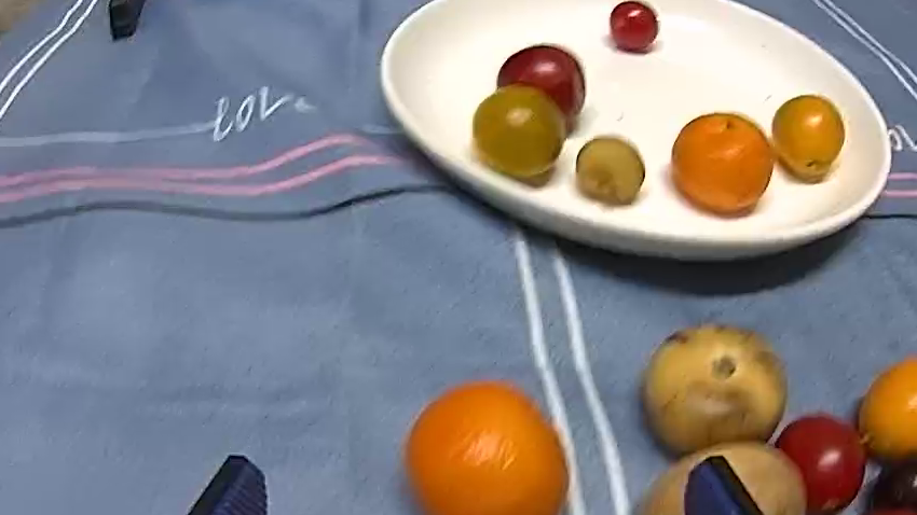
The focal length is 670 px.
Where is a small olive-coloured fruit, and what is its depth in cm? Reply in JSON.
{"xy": [607, 165], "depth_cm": 25.9}
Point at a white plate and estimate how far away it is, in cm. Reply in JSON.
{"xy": [721, 53], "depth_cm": 36.8}
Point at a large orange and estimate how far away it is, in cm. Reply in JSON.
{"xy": [487, 467], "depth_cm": 15.2}
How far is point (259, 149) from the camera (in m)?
0.30
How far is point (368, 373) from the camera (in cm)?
21.6
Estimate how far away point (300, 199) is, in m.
0.28
